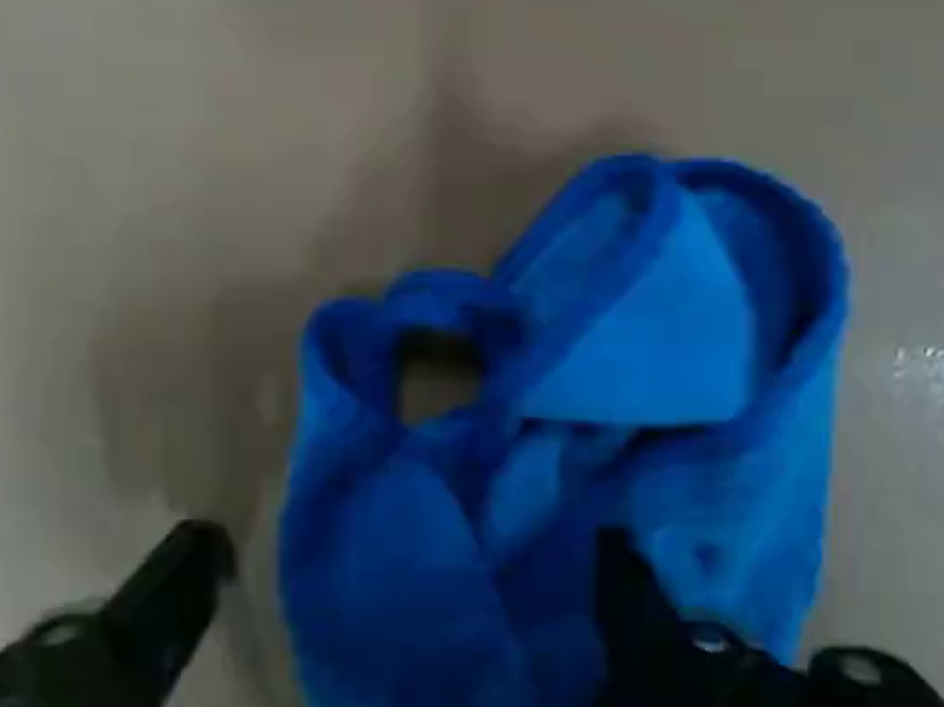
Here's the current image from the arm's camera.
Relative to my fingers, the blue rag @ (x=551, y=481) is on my right.
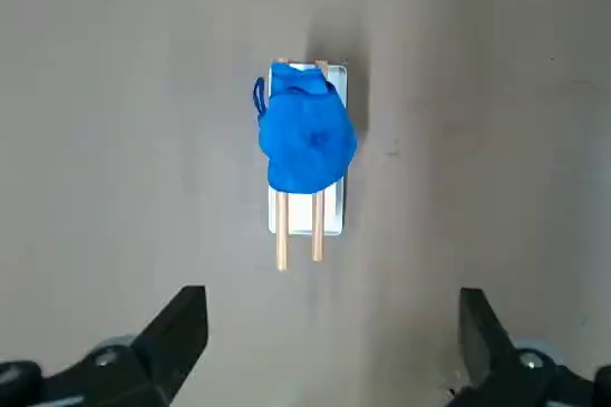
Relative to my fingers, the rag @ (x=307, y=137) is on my left.
